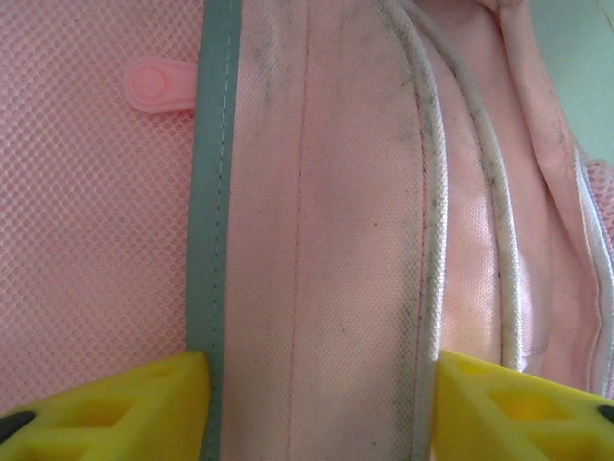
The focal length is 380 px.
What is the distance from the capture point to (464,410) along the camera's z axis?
6.9 centimetres

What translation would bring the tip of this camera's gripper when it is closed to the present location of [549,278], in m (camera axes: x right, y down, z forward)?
(0.083, -0.018, 0.038)

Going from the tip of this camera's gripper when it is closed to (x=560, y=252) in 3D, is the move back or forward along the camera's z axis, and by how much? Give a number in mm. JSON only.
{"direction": "forward", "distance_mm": 38}

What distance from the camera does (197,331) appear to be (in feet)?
0.279

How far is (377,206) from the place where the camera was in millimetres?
84

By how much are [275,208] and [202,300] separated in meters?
0.026

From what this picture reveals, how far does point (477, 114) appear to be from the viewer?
0.340 feet

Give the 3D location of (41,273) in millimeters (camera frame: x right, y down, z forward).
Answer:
(-63, 10, 88)

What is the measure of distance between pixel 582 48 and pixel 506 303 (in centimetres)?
18.0

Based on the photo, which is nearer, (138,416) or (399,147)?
(138,416)

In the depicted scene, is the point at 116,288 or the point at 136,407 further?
the point at 116,288

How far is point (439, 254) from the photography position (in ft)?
0.270

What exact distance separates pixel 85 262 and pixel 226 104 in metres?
0.051

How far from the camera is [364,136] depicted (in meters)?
0.086

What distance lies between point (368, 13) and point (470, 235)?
0.063 metres

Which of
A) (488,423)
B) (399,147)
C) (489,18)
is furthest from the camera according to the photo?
(489,18)

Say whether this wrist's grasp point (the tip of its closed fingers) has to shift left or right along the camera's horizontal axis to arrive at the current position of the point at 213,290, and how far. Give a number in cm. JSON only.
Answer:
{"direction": "left", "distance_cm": 2.3}

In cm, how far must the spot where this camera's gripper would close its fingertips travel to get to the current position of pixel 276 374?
1.2

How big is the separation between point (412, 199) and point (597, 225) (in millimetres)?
84

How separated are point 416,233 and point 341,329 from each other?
2.7 centimetres

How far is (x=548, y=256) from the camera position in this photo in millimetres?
131

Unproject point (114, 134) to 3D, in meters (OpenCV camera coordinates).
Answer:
(-0.046, -0.023, 0.090)

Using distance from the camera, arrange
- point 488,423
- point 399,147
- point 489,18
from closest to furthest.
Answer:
point 488,423
point 399,147
point 489,18

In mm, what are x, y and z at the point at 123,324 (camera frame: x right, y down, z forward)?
(-43, 22, 88)

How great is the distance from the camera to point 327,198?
3.39 inches

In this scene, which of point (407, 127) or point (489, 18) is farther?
point (489, 18)

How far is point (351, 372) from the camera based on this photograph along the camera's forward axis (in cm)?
8.4
